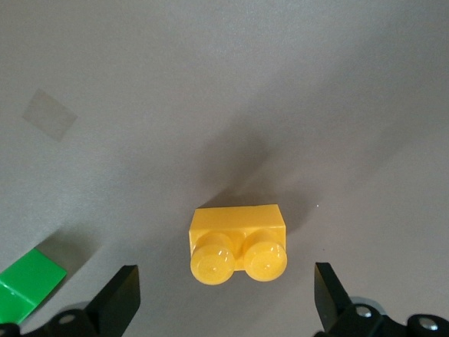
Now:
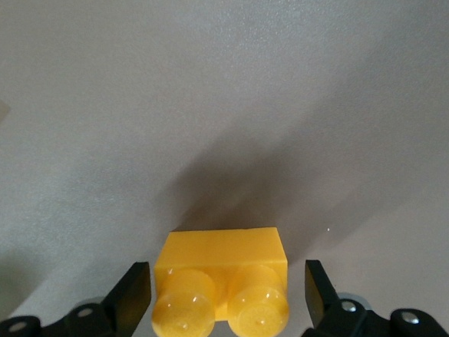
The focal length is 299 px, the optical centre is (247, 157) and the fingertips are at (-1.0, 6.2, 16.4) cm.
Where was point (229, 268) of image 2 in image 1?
[243, 232]
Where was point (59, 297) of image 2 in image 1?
[112, 259]
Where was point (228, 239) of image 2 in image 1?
[241, 212]
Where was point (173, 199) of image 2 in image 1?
[197, 183]
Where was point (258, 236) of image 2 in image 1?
[263, 210]
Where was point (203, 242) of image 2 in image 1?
[222, 214]
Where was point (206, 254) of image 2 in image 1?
[225, 222]
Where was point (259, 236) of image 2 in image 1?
[264, 210]
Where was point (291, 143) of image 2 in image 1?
[286, 133]
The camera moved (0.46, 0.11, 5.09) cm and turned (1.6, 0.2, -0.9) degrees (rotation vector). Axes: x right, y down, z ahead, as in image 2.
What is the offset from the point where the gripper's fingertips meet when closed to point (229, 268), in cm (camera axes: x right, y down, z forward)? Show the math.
Same point in image 1: (243, 232)
Lens distortion: small
With the camera's turn undone = (243, 232) rotated by (-1.6, -0.2, 0.9) degrees = (241, 241)
Parallax in y = 241 - 268 = -27 px
Pixels from centre = 241 - 157 = 84 px
Depth = (focal length * move down - pixels from centre * move ahead) / parallax = (299 * 0.11 - 84 * 5.09) / (-27) = (32.89 - 427.56) / (-27) = -394.67 / (-27) = 14.6 cm
Right of the camera = (x - centre x) * depth / focal length = (229 - 247) * 14.6 / 299 = -0.9 cm
Down from the camera = (y - centre y) * depth / focal length = (268 - 157) * 14.6 / 299 = 5.4 cm
From the fingertips = (right, down, depth) - fingertips = (-0.9, 5.4, 14.6) - (-1.0, 6.2, 16.4) = (0.1, -0.8, -1.8) cm
Between the fingers? yes
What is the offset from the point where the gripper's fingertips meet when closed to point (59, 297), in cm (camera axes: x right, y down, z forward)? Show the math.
Same point in image 1: (112, 259)
Lens distortion: small
With the camera's turn undone = (112, 259) rotated by (-1.6, -0.2, 0.9) degrees = (108, 266)
Parallax in x = 108 - 59 = 49 px
Pixels from centre = 108 - 247 = -139 px
Depth = (focal length * move right - pixels from centre * move ahead) / parallax = (299 * 0.46 - (-139) * 5.09) / 49 = (137.54 - (-707.51)) / 49 = 845.05 / 49 = 17.2 cm
Right of the camera: about -10.9 cm
Down from the camera: about 8.2 cm
From the fingertips = (right, down, depth) - fingertips = (-10.9, 8.2, 17.2) - (-1.0, 6.2, 16.4) = (-9.9, 2.0, 0.8) cm
Between the fingers? no
